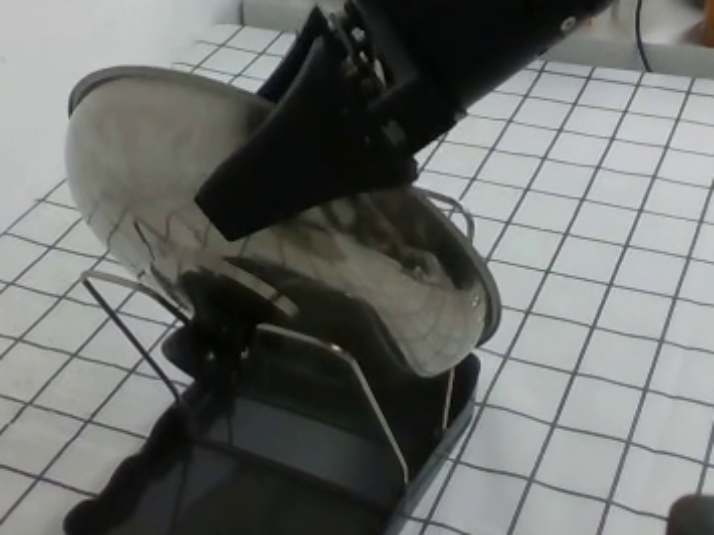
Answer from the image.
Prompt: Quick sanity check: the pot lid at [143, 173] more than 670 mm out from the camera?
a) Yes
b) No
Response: b

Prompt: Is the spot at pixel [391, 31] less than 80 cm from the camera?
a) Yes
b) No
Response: a

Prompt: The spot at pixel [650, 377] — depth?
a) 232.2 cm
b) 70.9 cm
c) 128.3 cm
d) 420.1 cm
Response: b

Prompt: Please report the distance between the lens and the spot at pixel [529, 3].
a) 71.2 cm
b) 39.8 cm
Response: b

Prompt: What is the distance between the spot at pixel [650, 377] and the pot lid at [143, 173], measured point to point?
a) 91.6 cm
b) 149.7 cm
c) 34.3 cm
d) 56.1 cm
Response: c

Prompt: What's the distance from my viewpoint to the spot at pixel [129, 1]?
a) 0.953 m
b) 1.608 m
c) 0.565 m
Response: a

